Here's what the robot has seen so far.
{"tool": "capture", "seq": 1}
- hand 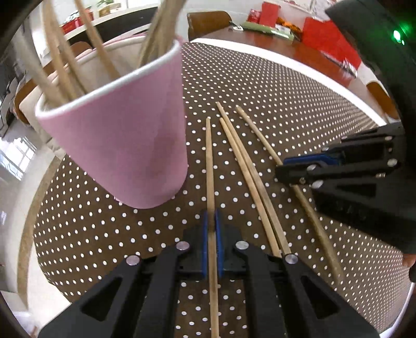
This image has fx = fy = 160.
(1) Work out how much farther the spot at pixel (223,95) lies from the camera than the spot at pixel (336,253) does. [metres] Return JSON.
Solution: {"answer_m": 0.09}
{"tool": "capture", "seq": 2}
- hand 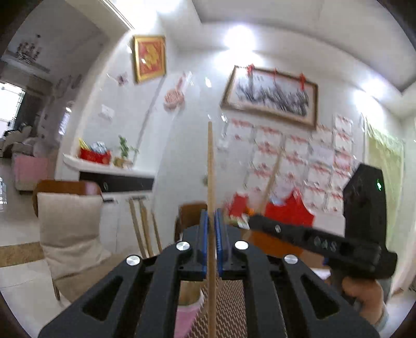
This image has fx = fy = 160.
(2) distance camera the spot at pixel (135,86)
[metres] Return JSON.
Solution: {"answer_m": 1.29}
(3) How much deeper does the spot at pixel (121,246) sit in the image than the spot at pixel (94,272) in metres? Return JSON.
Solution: {"answer_m": 0.70}
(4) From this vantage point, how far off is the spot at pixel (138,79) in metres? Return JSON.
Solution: {"answer_m": 1.28}
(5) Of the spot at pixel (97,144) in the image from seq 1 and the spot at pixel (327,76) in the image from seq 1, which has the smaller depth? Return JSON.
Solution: {"answer": "spot at pixel (97,144) in the image from seq 1"}
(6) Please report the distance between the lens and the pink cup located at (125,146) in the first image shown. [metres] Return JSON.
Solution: {"answer_m": 0.06}
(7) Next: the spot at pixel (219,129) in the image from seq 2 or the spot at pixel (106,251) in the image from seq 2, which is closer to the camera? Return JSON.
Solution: {"answer": "spot at pixel (106,251) in the image from seq 2"}
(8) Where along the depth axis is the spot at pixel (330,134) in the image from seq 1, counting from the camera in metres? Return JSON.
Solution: {"answer_m": 0.19}
